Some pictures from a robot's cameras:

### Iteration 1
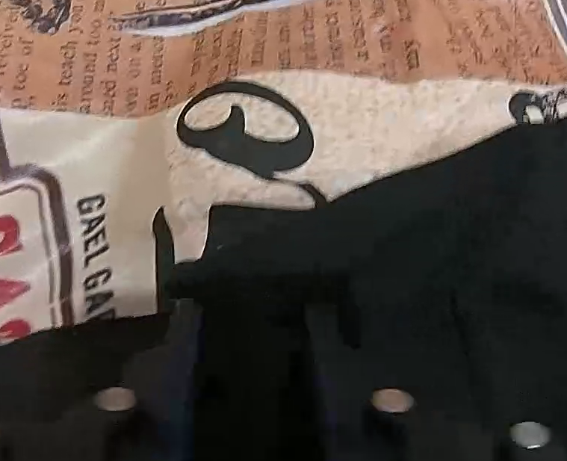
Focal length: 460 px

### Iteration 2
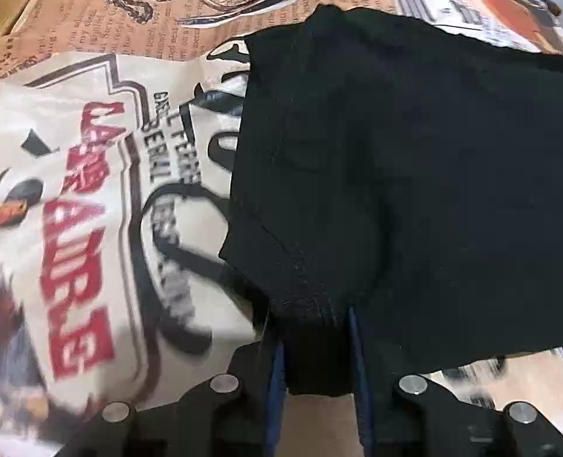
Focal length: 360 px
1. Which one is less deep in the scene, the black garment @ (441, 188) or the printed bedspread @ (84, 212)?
the black garment
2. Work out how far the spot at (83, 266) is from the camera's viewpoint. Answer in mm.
154 mm
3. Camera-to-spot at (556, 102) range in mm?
177 mm
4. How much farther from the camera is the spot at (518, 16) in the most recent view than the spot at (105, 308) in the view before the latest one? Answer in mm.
197 mm
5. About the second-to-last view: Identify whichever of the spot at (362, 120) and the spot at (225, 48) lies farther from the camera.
the spot at (225, 48)
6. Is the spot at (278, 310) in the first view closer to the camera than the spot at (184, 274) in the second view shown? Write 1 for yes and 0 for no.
1
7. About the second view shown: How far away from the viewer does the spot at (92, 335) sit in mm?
138 mm
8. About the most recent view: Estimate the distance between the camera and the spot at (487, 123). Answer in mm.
158 mm
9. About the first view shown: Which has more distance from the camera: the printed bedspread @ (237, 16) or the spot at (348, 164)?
the printed bedspread @ (237, 16)
